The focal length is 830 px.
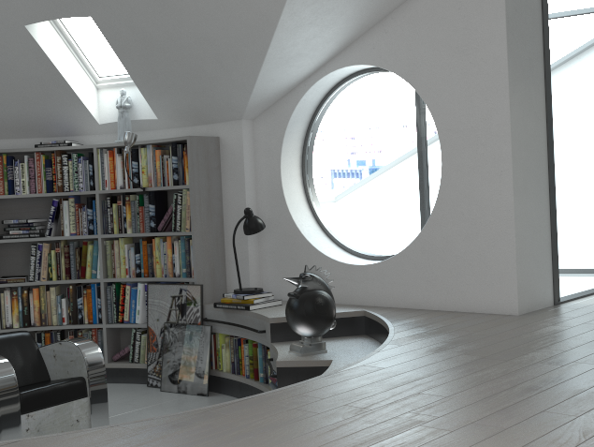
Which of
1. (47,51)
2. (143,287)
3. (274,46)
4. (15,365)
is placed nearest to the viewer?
(15,365)

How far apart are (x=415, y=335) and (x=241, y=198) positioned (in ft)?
7.93

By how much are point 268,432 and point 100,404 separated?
105 inches

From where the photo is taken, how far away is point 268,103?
260 inches

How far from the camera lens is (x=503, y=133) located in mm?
5371

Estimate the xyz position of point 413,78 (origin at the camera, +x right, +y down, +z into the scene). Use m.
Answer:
(0.80, -1.00, 5.78)

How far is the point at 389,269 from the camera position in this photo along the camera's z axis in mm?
6002

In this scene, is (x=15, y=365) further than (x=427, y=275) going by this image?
No

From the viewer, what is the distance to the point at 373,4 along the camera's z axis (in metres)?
5.65

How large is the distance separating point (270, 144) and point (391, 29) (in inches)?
55.0

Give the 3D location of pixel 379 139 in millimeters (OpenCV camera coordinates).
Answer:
(3593, -3695, 36639)

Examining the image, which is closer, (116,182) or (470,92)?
(470,92)

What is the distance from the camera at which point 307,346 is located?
17.1ft

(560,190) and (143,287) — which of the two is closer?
(143,287)

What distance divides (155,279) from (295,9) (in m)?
2.69

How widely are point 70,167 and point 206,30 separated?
2072 millimetres

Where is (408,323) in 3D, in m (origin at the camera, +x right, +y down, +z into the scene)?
(0.69, 0.62, 5.21)

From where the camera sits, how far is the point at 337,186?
120ft

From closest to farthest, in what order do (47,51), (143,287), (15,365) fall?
(15,365) < (47,51) < (143,287)

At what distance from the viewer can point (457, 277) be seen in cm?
564

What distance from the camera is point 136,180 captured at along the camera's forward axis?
6.95 metres

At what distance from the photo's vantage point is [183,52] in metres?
6.07

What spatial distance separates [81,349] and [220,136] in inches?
92.9
